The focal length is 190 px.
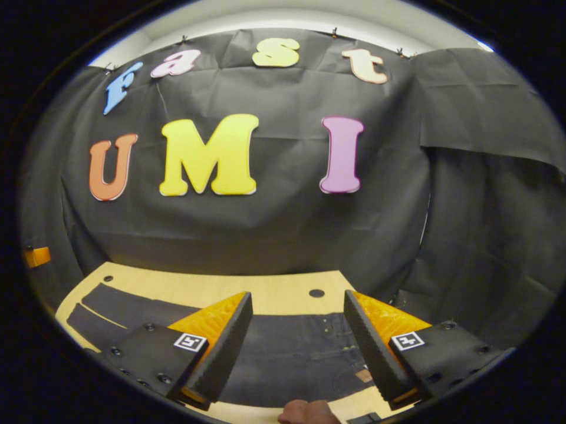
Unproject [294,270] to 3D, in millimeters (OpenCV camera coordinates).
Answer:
(42, 256, 706)

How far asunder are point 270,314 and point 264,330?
0.084m

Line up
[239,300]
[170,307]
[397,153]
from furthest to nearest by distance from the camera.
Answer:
1. [397,153]
2. [170,307]
3. [239,300]

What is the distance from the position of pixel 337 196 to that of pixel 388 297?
72.7 cm

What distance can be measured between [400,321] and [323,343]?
1.265ft

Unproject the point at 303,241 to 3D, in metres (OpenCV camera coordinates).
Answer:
(0.076, 0.121, 0.680)

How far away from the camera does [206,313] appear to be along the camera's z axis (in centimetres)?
9.8

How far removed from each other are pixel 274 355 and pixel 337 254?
1.661 ft

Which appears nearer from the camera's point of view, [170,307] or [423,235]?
[170,307]

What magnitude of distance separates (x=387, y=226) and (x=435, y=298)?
55.1 centimetres

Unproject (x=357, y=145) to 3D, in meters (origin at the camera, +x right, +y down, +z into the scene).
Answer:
(0.292, -0.306, 0.675)

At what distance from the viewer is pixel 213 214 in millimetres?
598

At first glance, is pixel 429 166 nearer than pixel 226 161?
No

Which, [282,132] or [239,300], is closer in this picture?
[239,300]

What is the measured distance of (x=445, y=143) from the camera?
63.3cm

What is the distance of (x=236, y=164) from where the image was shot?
0.612 meters

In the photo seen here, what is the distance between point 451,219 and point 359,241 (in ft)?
1.586

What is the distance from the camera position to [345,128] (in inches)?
25.94

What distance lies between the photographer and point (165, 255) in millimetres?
614

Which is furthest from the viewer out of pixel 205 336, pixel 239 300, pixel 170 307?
pixel 170 307

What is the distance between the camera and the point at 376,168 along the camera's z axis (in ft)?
2.310

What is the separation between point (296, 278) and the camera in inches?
26.55

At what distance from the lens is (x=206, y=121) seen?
576 mm
